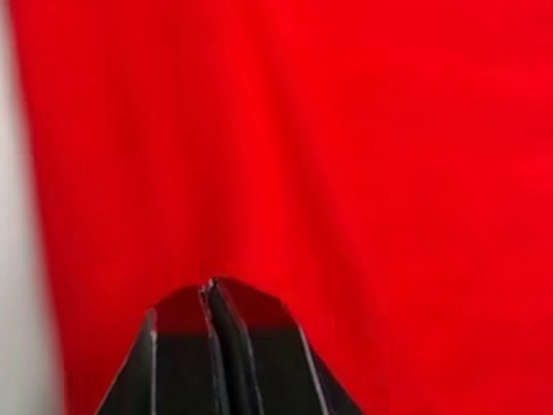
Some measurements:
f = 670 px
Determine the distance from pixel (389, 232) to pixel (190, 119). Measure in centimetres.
5.4 centimetres
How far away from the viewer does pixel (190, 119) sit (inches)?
6.4 inches
